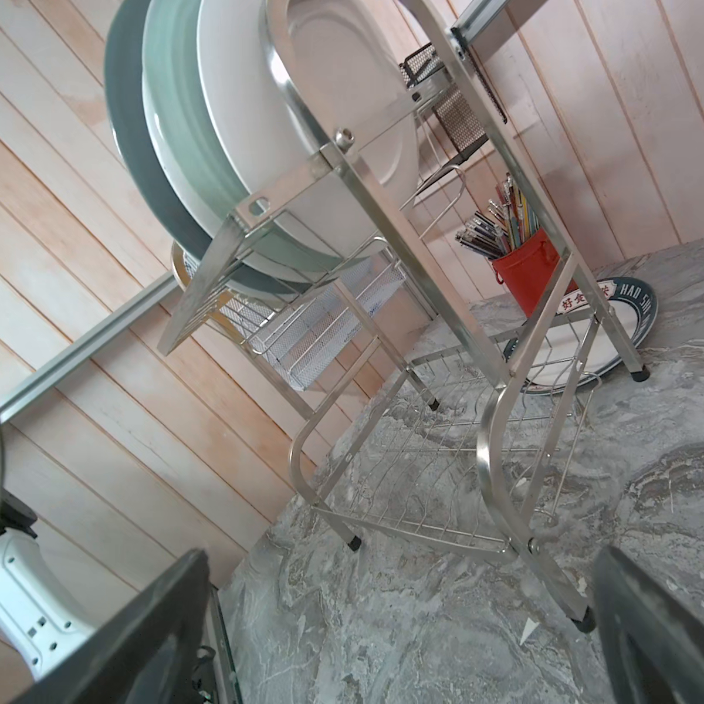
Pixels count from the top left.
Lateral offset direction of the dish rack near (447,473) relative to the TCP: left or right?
Going by the photo, right.
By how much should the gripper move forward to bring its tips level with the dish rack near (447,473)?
Estimated 31.2 cm.
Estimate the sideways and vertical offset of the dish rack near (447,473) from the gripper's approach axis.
Go 6.5 cm right and 26.9 cm down.
